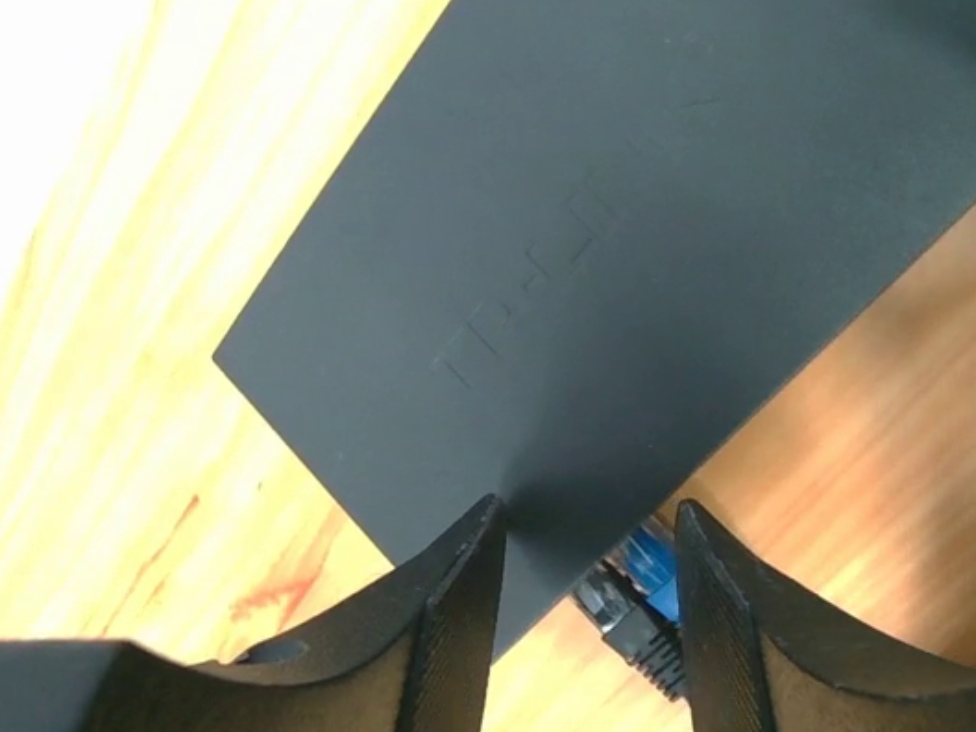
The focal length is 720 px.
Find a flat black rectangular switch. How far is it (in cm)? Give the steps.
Pixel: (657, 213)
Opposite edges: (450, 7), (796, 369)
Span in pixels = sqrt((796 - 450)**2 + (369 - 7)**2) = 501 px
Real span ~ 9.7 cm
Depth = focal length * real span / span in pixels = 720 * 9.7 / 501 = 13.9 cm
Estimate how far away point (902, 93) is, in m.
0.118
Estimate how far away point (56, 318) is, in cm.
22.0
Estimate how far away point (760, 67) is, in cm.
12.4
